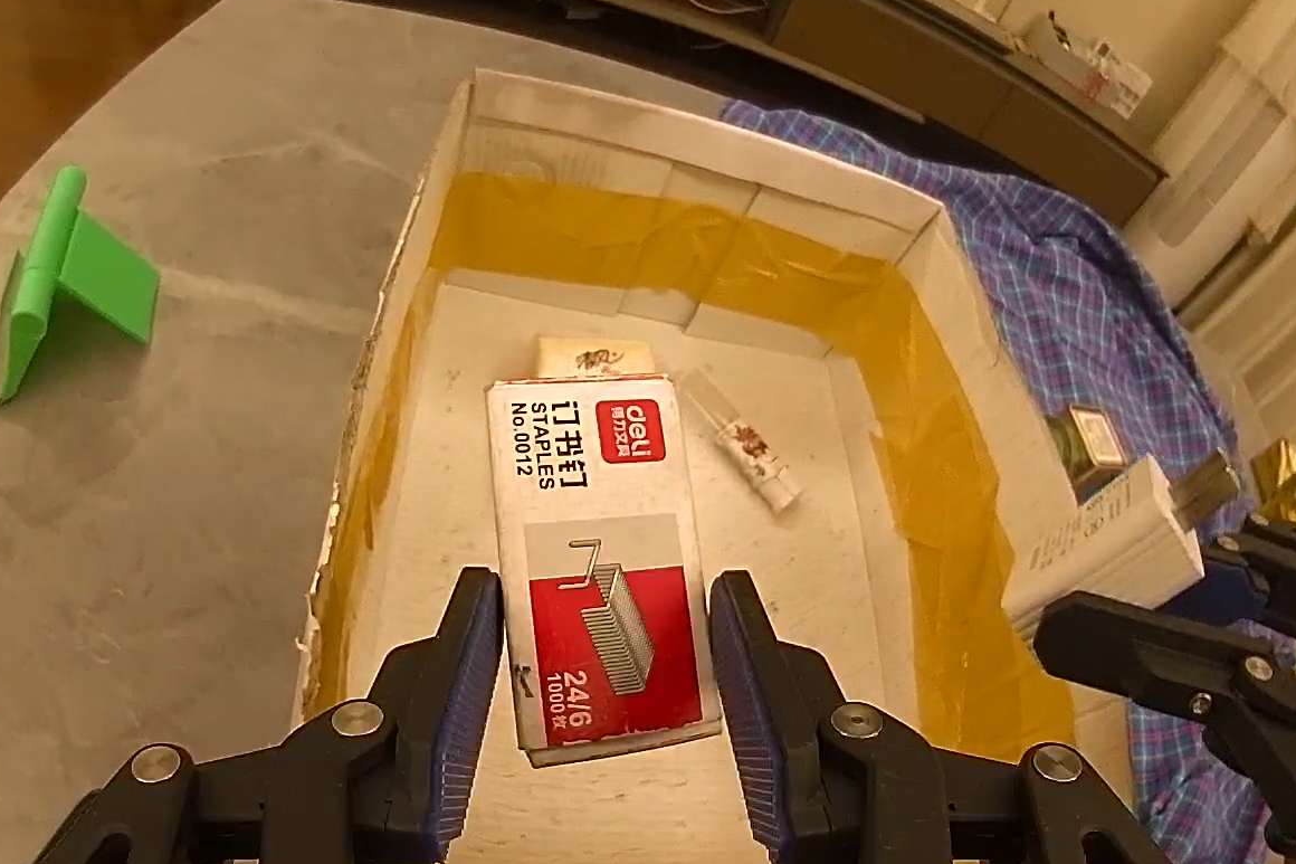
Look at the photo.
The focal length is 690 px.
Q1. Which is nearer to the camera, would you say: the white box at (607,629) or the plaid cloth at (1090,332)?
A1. white box

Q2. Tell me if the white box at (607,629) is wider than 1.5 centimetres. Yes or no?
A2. Yes

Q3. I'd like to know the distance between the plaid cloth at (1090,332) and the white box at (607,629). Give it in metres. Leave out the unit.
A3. 0.598

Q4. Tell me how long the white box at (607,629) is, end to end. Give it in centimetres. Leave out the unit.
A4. 7.0

